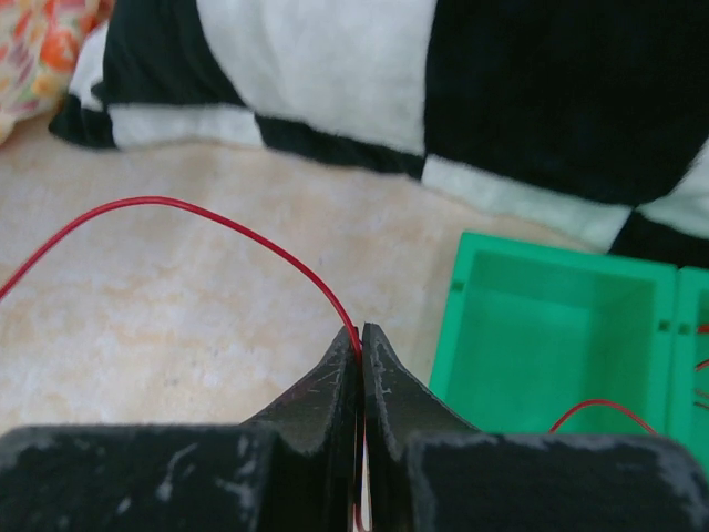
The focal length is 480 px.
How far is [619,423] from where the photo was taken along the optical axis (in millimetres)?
264

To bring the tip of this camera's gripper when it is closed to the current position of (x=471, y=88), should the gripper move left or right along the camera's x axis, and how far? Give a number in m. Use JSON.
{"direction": "right", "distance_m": 0.064}

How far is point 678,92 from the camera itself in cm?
22.6

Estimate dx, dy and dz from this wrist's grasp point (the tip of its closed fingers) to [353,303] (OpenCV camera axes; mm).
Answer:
(-2, 7, 216)

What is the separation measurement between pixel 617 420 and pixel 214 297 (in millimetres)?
295

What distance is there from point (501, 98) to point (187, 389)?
0.973 ft

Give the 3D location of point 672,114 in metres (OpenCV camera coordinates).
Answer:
(0.160, -0.076, 0.232)

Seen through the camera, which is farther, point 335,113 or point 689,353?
point 335,113

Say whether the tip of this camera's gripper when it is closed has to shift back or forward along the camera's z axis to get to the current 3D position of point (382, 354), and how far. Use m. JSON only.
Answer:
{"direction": "back", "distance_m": 0.034}

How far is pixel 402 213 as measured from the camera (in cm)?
38.1

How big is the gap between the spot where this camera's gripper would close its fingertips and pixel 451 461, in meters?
0.117

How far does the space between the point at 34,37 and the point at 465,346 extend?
0.494 metres

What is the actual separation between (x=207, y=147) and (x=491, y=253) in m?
0.280

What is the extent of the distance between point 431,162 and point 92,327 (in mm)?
300

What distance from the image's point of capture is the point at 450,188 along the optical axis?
0.361 metres

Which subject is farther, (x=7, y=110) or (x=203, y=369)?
(x=7, y=110)

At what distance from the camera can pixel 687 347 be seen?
0.794ft

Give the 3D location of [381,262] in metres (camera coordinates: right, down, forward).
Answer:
(0.021, -0.003, 0.371)

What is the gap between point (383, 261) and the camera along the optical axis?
0.371 meters

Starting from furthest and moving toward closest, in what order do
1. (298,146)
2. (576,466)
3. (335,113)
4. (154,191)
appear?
(154,191), (298,146), (335,113), (576,466)

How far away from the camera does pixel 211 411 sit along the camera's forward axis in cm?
35.5

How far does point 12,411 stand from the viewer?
38.3cm

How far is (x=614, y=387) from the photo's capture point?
0.938 ft

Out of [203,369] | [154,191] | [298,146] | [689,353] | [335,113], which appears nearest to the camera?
[689,353]

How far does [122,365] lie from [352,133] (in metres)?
0.253

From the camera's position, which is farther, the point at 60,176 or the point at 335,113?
the point at 60,176

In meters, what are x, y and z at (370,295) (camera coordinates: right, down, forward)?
(0.013, 0.022, 0.364)
